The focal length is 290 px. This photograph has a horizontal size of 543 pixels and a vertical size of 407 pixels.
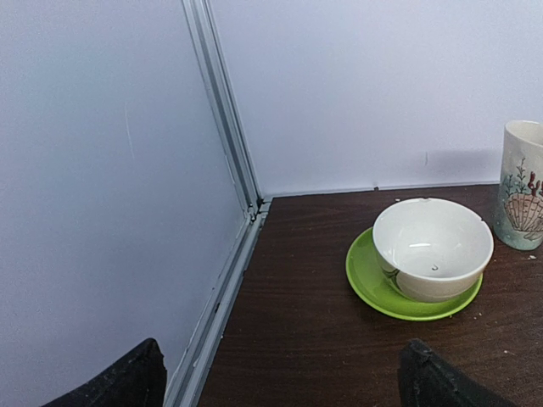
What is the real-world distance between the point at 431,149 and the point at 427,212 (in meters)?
0.194

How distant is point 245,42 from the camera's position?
0.383 metres

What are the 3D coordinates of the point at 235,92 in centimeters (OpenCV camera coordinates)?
(-7.0, -19.3, 43.2)

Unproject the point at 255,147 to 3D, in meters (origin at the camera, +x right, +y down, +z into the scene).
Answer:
(-0.039, -0.109, 0.480)

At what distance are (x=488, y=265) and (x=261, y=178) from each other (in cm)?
38.7

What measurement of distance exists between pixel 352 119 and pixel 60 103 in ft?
1.264

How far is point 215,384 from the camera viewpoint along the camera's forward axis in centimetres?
22.4

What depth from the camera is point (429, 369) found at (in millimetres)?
70

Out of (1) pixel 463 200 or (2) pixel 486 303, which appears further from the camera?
(1) pixel 463 200

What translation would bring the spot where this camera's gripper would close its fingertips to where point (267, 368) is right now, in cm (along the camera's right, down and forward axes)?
(-1.1, 8.9, 13.9)

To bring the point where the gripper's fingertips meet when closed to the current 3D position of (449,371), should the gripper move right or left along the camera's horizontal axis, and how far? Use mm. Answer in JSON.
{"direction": "right", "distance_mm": 49}

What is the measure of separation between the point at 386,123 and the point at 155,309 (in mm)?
405

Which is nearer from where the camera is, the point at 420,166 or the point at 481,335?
the point at 481,335

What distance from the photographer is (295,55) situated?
0.381m

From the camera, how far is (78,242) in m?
0.181

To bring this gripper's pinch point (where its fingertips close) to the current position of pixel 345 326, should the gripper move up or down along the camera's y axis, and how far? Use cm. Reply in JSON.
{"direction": "down", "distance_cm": 5.7}

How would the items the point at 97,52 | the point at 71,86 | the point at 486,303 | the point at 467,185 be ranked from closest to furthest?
the point at 71,86, the point at 97,52, the point at 486,303, the point at 467,185

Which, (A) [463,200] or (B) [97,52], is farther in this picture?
(A) [463,200]

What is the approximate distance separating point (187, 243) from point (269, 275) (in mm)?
107

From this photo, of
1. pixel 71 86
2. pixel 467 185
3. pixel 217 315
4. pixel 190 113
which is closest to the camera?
pixel 71 86

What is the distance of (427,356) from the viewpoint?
0.075m

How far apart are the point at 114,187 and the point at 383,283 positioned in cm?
27.3

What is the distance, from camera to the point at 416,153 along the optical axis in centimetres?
42.5

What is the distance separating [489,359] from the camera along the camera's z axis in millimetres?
180

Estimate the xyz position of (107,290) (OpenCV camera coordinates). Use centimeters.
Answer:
(-14.4, 6.6, 20.5)

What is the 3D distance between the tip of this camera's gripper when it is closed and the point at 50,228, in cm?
17.8

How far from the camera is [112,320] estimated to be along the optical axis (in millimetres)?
204
